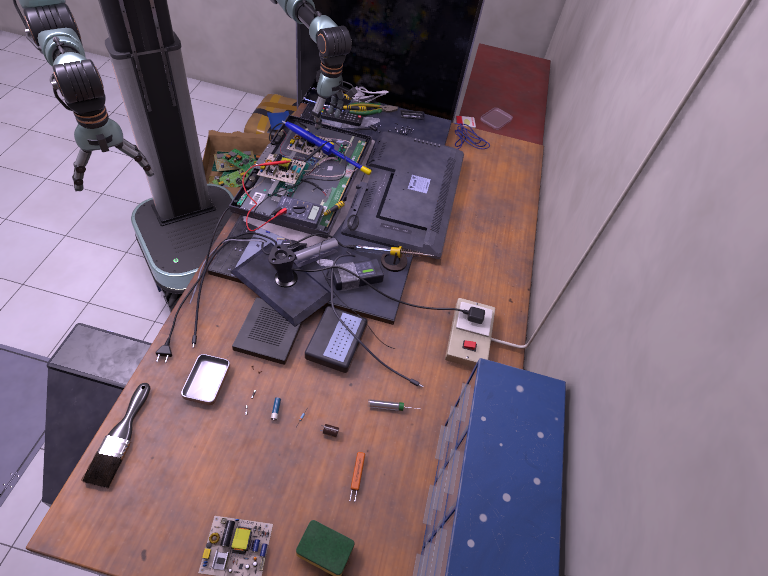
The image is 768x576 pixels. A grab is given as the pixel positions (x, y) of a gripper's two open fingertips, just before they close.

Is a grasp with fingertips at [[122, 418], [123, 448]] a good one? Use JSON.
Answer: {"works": false, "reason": "finger_hits_object"}

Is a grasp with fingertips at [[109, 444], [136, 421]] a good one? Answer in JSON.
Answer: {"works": false, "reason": "finger_hits_object"}

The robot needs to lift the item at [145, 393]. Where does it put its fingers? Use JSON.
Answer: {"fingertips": [[107, 429], [138, 436]]}

